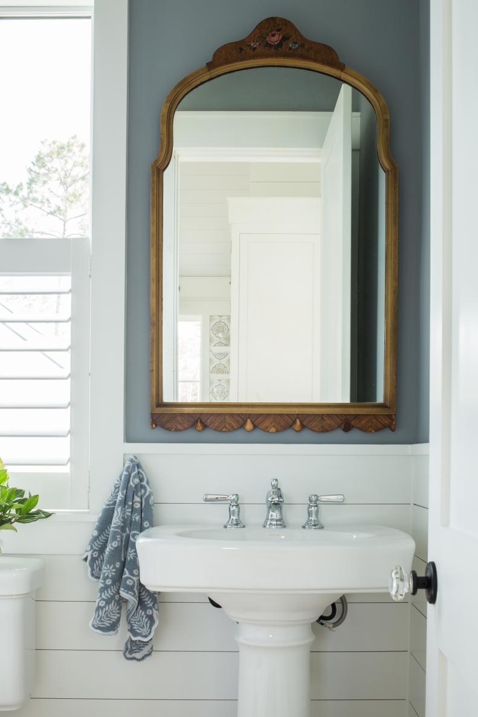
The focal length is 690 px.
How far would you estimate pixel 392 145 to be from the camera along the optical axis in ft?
6.64

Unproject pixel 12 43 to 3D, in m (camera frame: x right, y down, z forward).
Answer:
(-0.73, -1.02, 2.21)

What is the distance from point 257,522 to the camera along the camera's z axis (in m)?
1.96

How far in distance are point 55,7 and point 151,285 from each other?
38.2 inches

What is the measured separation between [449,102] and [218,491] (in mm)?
1332

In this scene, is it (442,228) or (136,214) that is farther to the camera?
(136,214)

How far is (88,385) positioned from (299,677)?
0.98 m

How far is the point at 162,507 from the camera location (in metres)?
1.98

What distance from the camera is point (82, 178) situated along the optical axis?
2.16m

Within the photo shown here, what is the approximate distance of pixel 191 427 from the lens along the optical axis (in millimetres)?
1991

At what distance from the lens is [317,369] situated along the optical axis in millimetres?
1970

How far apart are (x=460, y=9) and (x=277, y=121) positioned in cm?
118

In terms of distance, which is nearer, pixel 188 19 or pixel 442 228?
pixel 442 228

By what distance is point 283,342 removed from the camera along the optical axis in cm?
198

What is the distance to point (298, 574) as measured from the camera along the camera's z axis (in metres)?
1.49

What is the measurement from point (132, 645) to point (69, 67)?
5.82 feet

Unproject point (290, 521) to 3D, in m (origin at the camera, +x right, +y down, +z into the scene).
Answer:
(0.15, 0.47, 1.96)

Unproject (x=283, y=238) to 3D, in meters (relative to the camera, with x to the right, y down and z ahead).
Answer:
(0.13, -0.35, 2.00)

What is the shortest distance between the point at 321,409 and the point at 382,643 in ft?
2.26

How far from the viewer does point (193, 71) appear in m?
2.04

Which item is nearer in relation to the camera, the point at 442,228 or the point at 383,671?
the point at 442,228
